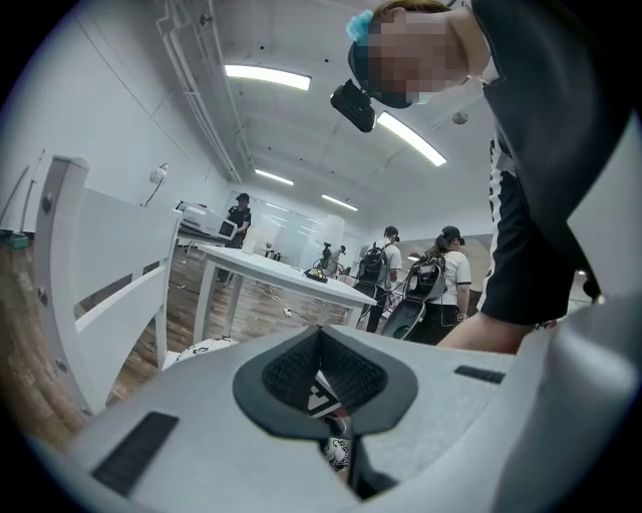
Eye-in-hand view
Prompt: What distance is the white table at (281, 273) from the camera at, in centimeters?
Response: 67.1cm, roughly.

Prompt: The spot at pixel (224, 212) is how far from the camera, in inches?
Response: Roughly 193.6in.

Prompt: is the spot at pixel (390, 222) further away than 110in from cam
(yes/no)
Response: yes

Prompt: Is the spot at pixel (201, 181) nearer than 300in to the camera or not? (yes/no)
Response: yes

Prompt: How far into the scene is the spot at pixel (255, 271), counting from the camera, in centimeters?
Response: It's about 65.0cm away.

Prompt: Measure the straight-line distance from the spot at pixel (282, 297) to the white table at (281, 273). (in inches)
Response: It's about 91.1in.

